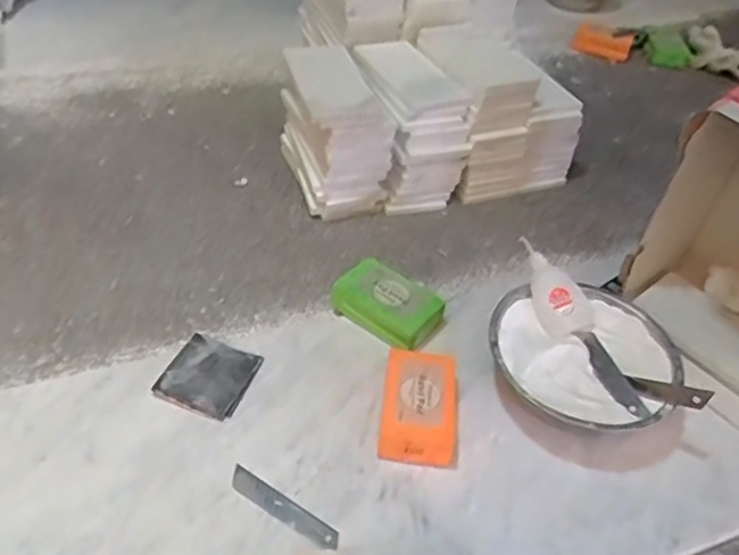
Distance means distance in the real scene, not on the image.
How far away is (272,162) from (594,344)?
1.503ft

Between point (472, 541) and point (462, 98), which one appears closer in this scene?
point (472, 541)

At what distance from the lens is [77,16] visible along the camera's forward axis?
109.6cm

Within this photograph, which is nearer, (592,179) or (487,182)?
(487,182)

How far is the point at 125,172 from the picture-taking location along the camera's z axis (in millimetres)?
817

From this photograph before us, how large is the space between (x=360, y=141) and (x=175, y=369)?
0.306 m

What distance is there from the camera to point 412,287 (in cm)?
66.2

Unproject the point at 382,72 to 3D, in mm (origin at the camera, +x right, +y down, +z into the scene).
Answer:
(15, -238, 789)

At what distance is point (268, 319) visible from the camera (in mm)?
663

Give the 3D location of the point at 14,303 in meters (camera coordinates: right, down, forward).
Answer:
(-0.341, 0.025, 0.652)

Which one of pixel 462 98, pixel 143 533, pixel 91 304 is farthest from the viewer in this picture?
pixel 462 98

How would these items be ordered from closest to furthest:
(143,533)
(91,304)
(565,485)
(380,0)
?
1. (143,533)
2. (565,485)
3. (91,304)
4. (380,0)

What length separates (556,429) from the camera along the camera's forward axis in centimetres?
57.4

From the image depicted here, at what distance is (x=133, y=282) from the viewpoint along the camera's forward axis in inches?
26.92

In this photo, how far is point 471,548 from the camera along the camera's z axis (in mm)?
503

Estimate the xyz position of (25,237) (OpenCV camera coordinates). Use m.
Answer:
(-0.365, -0.043, 0.722)

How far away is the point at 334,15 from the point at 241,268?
0.366 metres

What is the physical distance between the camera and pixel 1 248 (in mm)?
707

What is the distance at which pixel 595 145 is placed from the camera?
0.964 metres

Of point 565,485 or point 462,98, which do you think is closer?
point 565,485

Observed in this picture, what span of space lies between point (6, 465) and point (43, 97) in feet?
1.884

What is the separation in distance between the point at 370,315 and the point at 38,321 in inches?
12.24
